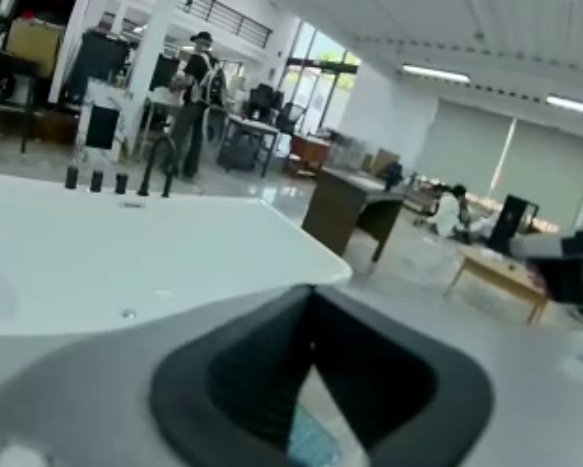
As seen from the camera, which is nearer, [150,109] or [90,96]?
[90,96]

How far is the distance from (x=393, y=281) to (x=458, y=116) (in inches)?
161.10

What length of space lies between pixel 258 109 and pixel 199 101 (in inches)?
85.41

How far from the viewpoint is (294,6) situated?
3.21 meters

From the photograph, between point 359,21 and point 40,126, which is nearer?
point 40,126

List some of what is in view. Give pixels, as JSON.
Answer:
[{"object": "mat", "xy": [318, 441]}]

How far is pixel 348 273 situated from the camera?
118.5 cm

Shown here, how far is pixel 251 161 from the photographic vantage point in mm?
4315

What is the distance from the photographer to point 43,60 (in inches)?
76.80

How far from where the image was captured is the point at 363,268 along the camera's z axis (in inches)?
103.14

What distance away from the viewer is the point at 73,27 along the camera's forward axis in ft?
6.89

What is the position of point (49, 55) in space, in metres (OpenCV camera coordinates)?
(-2.505, -1.592, 1.954)

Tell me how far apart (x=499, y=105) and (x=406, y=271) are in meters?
3.95

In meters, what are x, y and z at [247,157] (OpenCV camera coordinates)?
(-0.687, -1.145, 4.226)

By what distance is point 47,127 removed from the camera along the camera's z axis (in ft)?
7.62

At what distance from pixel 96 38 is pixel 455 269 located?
501.1 cm

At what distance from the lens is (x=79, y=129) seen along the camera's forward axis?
2199 mm
